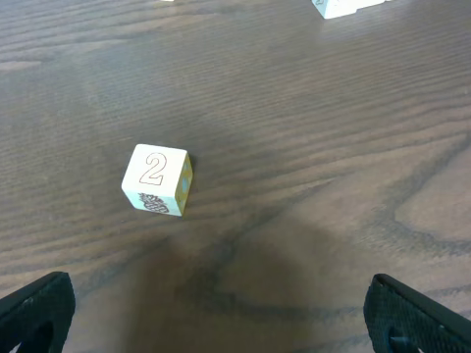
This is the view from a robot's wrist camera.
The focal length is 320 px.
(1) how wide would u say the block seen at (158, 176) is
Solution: 1.5 in.
